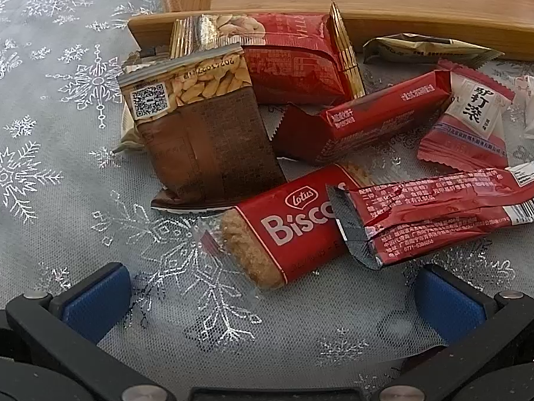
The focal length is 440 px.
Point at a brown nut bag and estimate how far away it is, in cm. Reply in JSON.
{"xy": [195, 112], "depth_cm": 16.9}
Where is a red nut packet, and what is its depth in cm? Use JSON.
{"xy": [315, 139], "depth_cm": 16.8}
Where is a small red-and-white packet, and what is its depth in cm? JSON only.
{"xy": [390, 223], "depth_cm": 14.7}
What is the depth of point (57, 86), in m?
0.21
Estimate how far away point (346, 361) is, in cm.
12.8
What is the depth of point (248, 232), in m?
0.15
